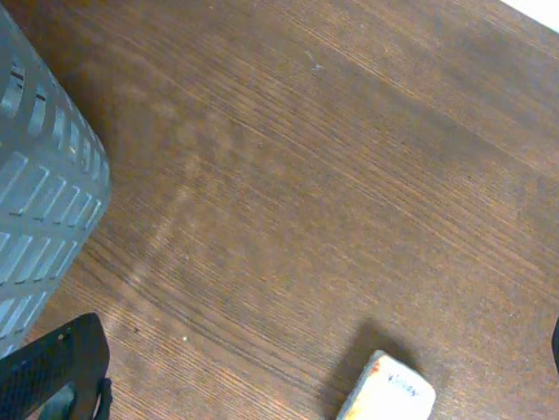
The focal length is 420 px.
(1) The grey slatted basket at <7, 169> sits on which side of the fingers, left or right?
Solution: left
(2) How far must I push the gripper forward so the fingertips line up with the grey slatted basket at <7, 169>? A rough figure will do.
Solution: 9 cm
